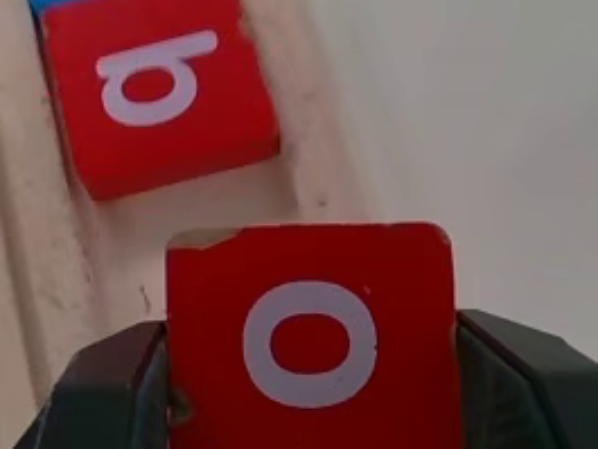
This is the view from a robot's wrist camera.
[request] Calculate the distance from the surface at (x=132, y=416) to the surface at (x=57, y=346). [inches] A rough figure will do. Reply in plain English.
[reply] The direct distance between the surface at (x=132, y=416) and the surface at (x=57, y=346) works out to 2 inches.
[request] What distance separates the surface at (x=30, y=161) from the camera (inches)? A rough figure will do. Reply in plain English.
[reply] In this image, the depth of the surface at (x=30, y=161) is roughly 5 inches.
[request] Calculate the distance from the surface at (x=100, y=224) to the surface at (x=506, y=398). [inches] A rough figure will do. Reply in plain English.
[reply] The surface at (x=100, y=224) and the surface at (x=506, y=398) sit about 3 inches from each other.
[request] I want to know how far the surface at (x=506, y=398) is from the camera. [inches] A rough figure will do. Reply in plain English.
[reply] Measured from the camera, the surface at (x=506, y=398) is 3 inches away.
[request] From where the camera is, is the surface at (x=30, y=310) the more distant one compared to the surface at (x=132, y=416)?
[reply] Yes
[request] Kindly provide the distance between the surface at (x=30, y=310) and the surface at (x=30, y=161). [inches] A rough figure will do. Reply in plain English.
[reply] The straight-line distance between the surface at (x=30, y=310) and the surface at (x=30, y=161) is 1 inch.
